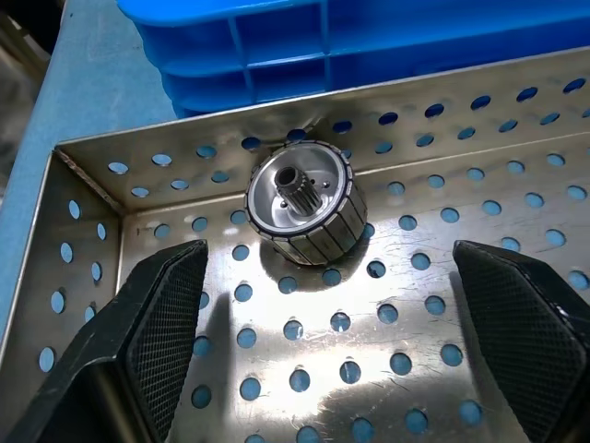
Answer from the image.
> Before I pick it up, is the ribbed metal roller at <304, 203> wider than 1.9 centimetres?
Yes
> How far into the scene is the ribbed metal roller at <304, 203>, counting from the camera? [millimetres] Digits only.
99
